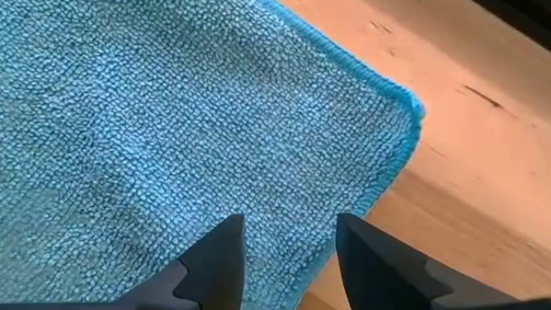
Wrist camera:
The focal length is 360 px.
Aiming the tool tip at the bright blue microfiber towel near (157, 110) without moving forward requires 4 centimetres left and 3 centimetres up.
For the fingertips to be even with the bright blue microfiber towel near (157, 110), the arm must advance 1 centimetre.
